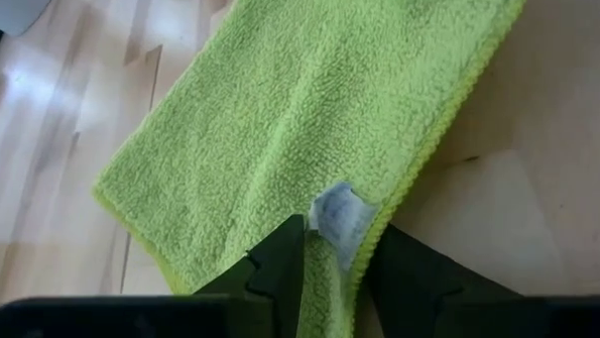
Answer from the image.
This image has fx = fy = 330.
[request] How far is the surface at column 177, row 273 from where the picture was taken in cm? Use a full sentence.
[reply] Looking through the camera, the surface at column 177, row 273 is about 13.2 cm away.
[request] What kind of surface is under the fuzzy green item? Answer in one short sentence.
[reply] The green item is on a light wooden surface.
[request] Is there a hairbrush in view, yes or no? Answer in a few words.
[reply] No, there isn't one.
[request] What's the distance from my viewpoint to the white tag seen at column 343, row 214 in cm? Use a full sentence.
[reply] Seen from the camera, the white tag seen at column 343, row 214 lies at a depth of 10.3 cm.
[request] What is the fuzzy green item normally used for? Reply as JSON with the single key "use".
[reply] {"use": "wiping and drying"}
